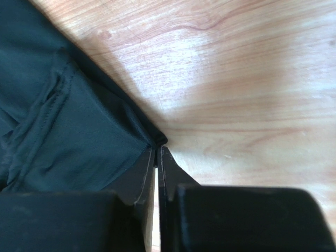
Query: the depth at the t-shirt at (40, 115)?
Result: The depth of the t-shirt at (40, 115) is 18.0cm.
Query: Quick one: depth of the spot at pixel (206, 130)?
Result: The camera is separated from the spot at pixel (206, 130) by 13.8cm.
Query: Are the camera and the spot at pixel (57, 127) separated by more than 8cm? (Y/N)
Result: Y
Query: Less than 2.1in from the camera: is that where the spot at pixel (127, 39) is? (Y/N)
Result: N
